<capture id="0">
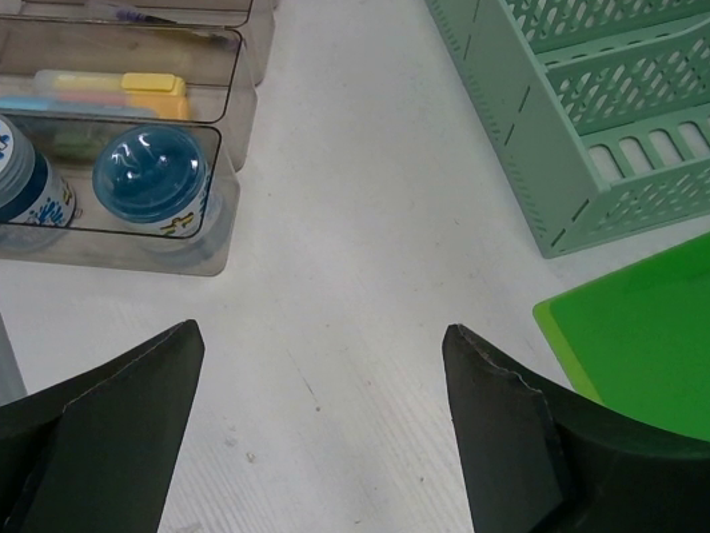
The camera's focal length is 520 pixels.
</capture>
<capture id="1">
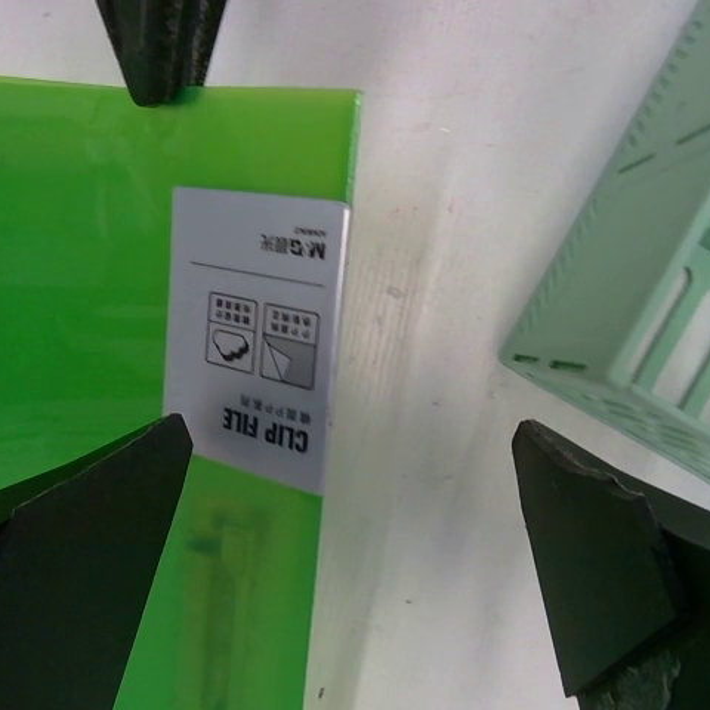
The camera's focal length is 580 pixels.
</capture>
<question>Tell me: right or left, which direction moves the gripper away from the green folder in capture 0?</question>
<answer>Left</answer>
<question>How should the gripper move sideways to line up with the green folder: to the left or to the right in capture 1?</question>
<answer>Left</answer>
